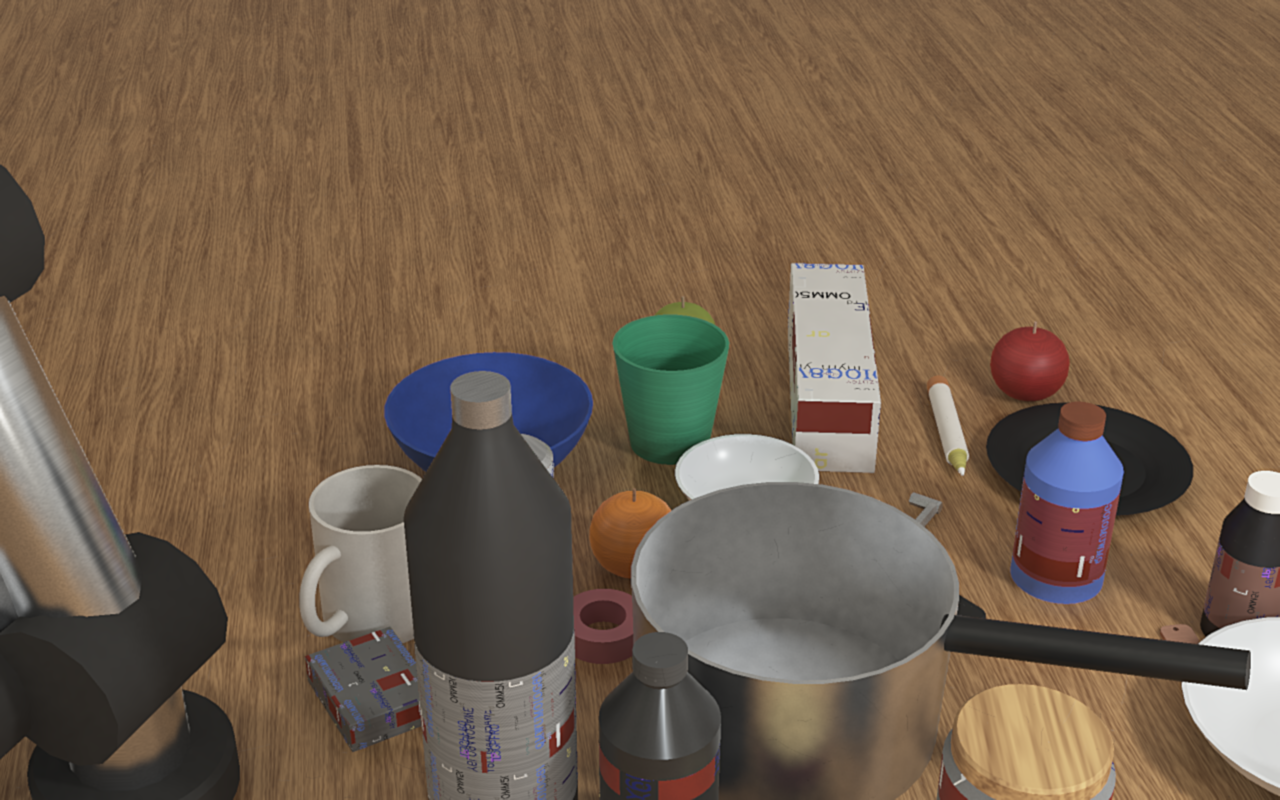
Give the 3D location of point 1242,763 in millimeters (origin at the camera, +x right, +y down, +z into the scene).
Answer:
(373, 225, 1052)

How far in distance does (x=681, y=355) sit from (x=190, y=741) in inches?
20.48

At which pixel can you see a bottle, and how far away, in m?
(659, 729), 0.914 m

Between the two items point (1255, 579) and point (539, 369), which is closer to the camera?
point (1255, 579)

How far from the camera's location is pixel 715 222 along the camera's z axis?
171.7 cm

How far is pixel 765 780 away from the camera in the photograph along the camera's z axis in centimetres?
100.1

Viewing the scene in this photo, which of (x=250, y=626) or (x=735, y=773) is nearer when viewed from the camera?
(x=735, y=773)

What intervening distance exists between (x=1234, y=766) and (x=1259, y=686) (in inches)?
4.32

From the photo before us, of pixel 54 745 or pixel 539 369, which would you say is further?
pixel 539 369

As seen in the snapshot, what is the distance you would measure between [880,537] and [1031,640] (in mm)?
159

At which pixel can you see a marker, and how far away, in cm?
[948, 423], 136.7 cm

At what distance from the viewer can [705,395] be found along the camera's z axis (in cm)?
131.3

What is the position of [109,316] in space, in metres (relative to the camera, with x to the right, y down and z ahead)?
(-0.484, -0.076, 1.550)

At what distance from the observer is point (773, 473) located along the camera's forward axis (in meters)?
1.321

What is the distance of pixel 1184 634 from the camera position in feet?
3.827

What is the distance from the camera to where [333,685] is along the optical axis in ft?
3.580

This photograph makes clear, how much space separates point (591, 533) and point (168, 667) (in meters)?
0.344

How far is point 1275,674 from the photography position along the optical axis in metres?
1.118

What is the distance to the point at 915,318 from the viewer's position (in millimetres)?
1549
